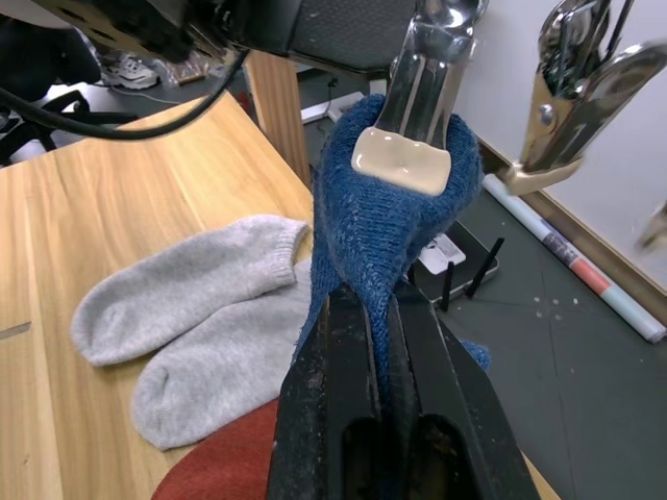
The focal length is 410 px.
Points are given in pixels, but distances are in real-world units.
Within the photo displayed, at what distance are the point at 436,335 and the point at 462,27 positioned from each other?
79mm

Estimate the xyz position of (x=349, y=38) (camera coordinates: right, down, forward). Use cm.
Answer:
(0.5, -6.4, 12.5)

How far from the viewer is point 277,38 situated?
0.425 ft

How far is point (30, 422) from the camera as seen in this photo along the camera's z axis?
266 mm

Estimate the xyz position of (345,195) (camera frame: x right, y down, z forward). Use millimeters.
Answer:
(3, -12, 98)

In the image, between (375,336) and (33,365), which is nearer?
(375,336)

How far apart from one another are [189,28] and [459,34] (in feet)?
0.290

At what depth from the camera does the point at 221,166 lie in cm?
41.8

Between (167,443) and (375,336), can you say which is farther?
(167,443)

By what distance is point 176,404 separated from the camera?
0.250 m

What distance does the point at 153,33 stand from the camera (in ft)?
0.447

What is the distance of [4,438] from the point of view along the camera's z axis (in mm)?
262

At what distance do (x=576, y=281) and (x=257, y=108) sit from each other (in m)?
0.980

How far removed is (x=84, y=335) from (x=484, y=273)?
904mm

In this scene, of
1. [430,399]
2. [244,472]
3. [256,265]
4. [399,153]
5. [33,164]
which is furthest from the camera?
[33,164]

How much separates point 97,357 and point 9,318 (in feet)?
0.355

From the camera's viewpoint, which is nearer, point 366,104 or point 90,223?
point 366,104

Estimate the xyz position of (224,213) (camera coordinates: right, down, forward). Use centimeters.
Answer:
(-10.0, -3.1, 37.4)

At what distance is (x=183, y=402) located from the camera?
25.0 centimetres

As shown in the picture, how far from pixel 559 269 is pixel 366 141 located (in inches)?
45.49

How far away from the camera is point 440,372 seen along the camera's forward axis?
64 millimetres

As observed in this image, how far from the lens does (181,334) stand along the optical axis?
290 millimetres

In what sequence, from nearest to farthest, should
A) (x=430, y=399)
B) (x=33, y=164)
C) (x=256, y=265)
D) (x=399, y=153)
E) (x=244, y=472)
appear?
(x=430, y=399), (x=399, y=153), (x=244, y=472), (x=256, y=265), (x=33, y=164)
